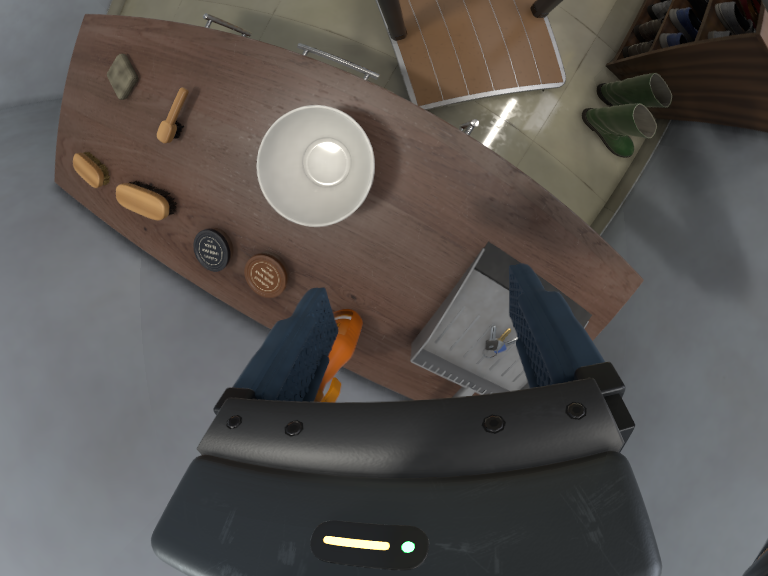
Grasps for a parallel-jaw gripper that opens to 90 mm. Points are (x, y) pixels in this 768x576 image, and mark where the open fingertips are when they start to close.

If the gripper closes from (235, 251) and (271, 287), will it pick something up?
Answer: No

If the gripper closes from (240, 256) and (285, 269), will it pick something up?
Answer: No

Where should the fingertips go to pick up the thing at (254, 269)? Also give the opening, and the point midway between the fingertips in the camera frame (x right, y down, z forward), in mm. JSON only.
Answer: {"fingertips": [[251, 251], [288, 291]], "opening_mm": 90, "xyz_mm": [-188, -27, 487]}

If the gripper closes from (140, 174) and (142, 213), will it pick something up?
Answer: Yes

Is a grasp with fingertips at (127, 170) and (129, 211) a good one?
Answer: No

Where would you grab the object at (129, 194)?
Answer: [[160, 178], [164, 224]]

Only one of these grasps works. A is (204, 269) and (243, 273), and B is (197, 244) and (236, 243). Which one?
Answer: B

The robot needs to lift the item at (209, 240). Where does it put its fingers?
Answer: [[204, 224], [229, 268]]

